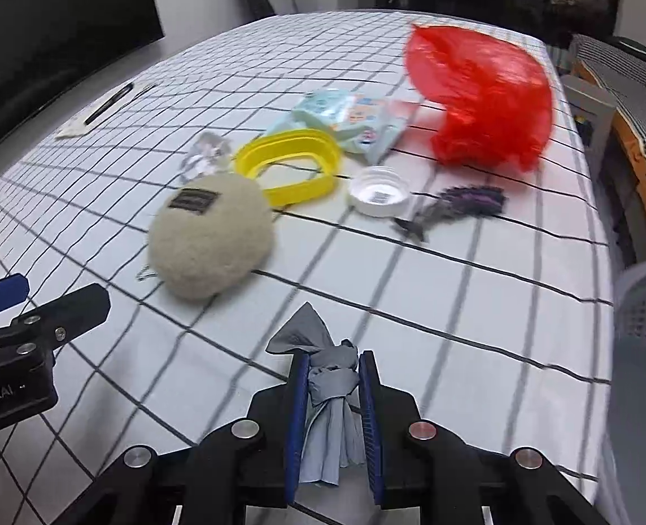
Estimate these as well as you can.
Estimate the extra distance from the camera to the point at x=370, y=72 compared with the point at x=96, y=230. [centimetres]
15.2 centimetres
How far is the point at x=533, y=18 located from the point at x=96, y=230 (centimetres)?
382.9 centimetres
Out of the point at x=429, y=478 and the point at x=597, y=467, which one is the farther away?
The point at x=597, y=467
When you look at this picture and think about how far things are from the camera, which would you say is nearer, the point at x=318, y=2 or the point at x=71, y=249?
The point at x=71, y=249
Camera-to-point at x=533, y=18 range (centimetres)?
227.8 centimetres
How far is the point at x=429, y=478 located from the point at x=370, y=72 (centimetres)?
43.5 centimetres
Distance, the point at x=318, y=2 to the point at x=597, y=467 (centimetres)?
254.9 centimetres
